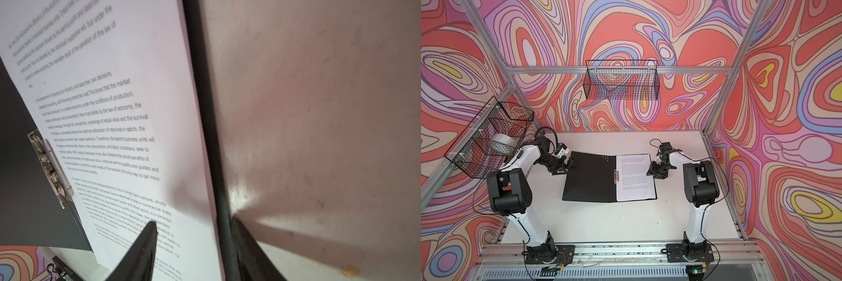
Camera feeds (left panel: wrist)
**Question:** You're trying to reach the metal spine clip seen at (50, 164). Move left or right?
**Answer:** That's left.

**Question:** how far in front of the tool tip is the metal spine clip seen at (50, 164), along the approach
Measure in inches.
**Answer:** Something like 3.8 in.

